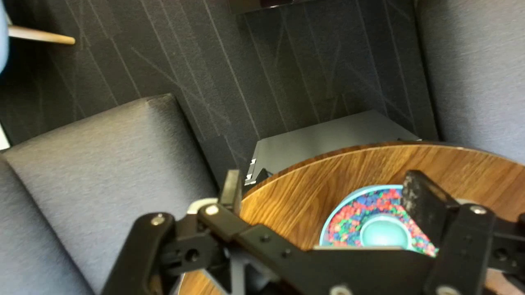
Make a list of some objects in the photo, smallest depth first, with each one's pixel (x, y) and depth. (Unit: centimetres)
light blue bowl: [384, 230]; 39.6 cm
gray armchair: [474, 50]; 103.5 cm
gray armchair: [71, 196]; 118.6 cm
gray metal box: [275, 154]; 119.2 cm

